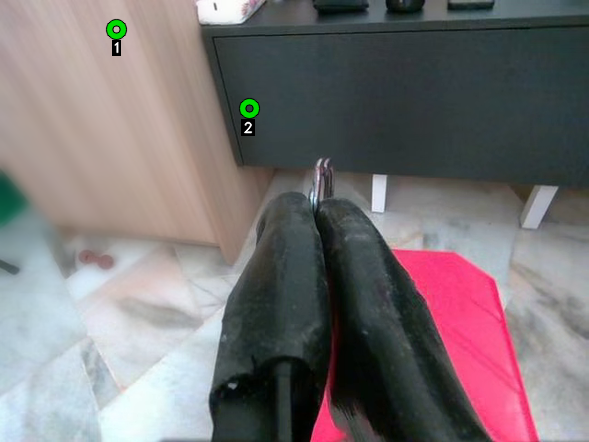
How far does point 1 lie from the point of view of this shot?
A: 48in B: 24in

B

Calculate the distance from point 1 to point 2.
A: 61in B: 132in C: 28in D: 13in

D

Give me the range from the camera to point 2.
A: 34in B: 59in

A

